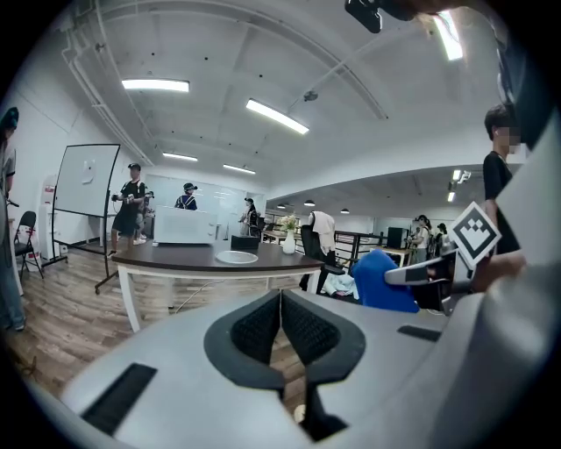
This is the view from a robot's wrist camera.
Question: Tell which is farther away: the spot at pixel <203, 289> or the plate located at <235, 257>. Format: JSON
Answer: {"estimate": "spot at pixel <203, 289>"}

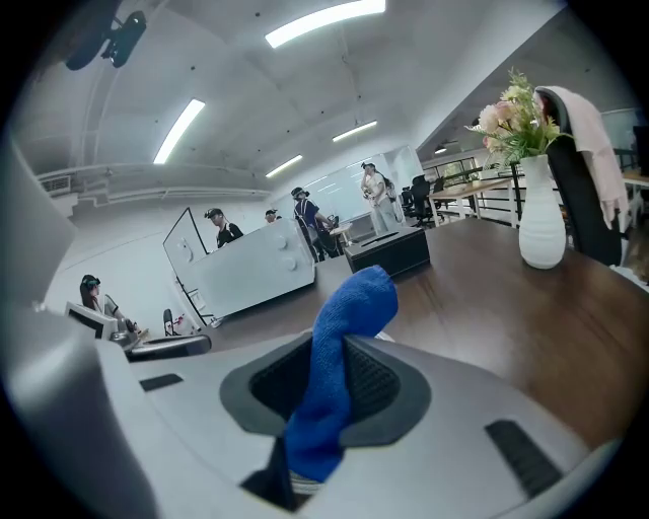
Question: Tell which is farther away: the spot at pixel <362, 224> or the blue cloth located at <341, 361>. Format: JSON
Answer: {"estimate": "spot at pixel <362, 224>"}

